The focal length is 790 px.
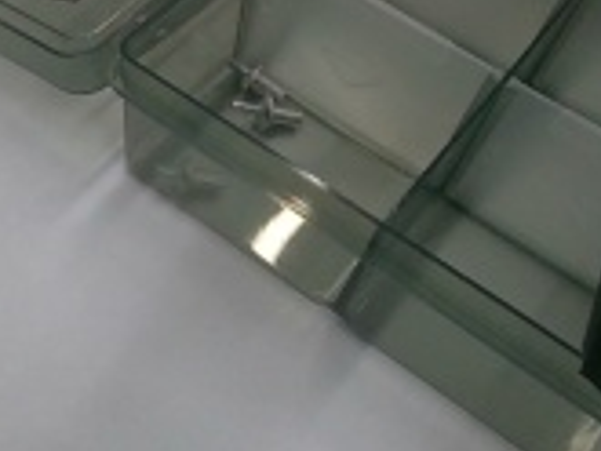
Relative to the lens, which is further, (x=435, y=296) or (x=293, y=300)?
(x=293, y=300)

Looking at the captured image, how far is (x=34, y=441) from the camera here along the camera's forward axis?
15.2 cm

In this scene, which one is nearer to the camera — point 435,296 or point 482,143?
point 435,296

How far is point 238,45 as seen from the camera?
212mm

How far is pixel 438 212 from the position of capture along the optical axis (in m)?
0.204

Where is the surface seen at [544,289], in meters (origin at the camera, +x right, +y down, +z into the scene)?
(0.056, 0.015, 0.198)

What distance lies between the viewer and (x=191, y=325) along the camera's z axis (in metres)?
0.174

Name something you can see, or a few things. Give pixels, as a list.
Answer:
- box (551, 85)

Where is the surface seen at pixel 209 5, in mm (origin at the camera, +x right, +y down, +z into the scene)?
(-22, -51, 188)

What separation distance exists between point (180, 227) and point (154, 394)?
1.68 inches

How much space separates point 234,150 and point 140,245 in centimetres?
4.2

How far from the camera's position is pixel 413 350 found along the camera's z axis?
0.171m

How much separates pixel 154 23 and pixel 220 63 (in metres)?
0.047

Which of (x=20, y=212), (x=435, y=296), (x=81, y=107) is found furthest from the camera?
(x=81, y=107)

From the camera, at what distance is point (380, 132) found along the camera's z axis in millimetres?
204

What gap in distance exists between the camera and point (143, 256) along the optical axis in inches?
7.13

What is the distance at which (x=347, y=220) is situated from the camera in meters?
0.150

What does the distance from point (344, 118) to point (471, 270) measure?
49mm
